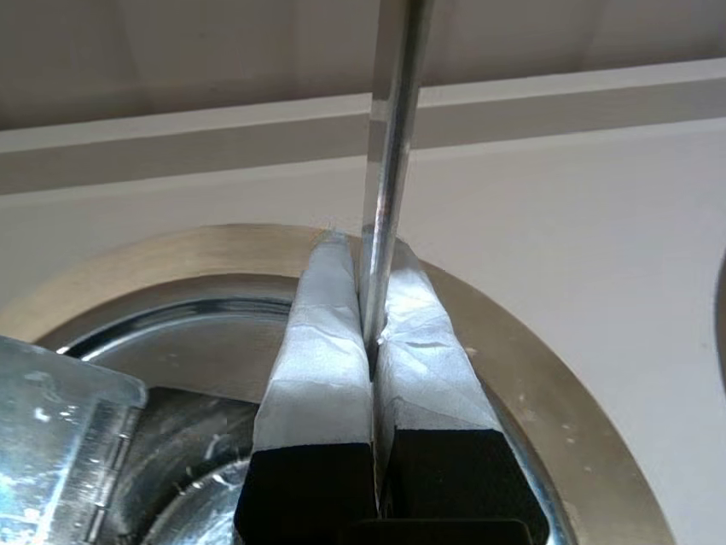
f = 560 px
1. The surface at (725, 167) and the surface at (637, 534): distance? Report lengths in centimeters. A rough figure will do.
Just about 20cm.
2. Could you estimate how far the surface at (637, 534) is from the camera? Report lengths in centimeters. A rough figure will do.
Around 19cm.
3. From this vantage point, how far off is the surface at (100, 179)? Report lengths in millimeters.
About 262mm from the camera.
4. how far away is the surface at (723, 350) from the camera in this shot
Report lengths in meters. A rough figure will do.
Close to 0.24m.
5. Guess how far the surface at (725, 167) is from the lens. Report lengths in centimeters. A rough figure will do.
Roughly 30cm.
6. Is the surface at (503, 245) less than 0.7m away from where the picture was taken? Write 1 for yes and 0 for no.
1
